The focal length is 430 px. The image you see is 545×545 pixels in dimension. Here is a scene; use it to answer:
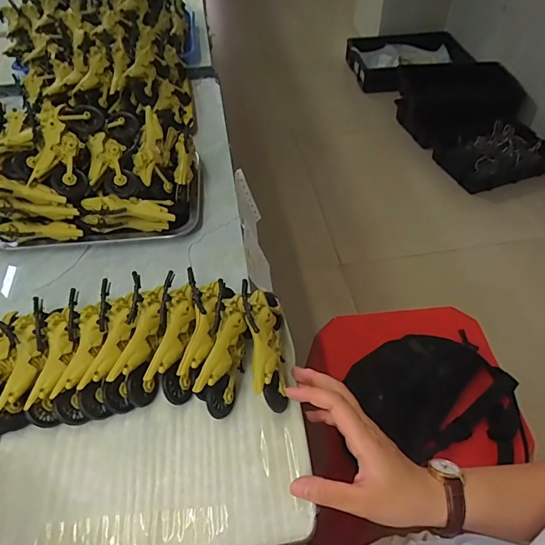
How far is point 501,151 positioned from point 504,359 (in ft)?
2.896

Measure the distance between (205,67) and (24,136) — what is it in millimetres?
435

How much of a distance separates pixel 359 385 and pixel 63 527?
18.74 inches

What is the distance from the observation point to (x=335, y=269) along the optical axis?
60.73 inches

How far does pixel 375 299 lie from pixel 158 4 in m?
1.102

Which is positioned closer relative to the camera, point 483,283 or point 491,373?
point 491,373

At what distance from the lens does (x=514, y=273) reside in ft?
5.056

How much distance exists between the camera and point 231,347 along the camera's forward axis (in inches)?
15.32

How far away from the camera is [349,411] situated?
1.147 feet

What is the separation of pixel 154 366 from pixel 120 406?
5.8 cm

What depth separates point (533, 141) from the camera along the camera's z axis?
187.6cm

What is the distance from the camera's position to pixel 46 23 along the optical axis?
0.698 m

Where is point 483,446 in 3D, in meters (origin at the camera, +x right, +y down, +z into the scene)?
(0.312, 0.258, 0.639)

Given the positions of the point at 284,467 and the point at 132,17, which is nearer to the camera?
the point at 284,467

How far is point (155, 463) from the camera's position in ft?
1.199

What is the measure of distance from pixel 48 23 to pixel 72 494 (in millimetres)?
705

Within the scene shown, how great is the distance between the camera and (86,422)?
38.1 centimetres

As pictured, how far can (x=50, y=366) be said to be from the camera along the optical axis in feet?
1.231

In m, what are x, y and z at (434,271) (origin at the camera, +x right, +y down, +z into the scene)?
(0.571, -0.003, 1.525)

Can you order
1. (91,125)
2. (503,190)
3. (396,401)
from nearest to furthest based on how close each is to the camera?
(91,125), (396,401), (503,190)

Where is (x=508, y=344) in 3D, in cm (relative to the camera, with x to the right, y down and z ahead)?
(81.6, 24.7, 149.4)

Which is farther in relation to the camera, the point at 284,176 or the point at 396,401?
the point at 284,176

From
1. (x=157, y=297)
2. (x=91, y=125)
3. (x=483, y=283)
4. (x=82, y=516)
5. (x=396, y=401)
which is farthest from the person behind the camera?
(x=483, y=283)
